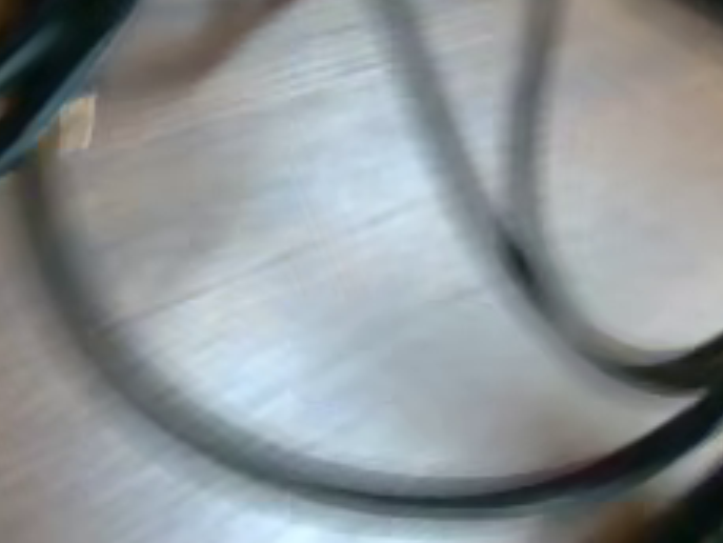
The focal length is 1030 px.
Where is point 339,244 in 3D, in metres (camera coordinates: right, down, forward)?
(-0.005, -0.007, 0.286)

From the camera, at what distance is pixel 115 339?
0.824ft

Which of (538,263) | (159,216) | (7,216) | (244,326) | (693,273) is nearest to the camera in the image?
(7,216)

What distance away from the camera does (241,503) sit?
302 mm

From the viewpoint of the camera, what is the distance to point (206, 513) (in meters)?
0.294

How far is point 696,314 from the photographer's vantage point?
1.445 ft

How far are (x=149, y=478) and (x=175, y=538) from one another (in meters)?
0.025

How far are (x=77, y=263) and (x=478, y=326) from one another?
0.147 metres

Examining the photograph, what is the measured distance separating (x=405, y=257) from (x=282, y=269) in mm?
45

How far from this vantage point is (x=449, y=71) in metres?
0.286

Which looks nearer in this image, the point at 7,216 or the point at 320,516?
the point at 7,216

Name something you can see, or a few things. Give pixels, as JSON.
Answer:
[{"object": "cables", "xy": [427, 168]}]

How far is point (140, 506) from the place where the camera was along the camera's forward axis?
0.911 feet

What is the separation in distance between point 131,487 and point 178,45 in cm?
11.4

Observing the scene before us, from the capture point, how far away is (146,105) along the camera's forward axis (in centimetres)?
23.2

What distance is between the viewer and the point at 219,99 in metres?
0.243

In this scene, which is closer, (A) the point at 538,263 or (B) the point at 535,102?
(B) the point at 535,102

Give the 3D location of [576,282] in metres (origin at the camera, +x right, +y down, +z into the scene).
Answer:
(0.078, 0.004, 0.367)
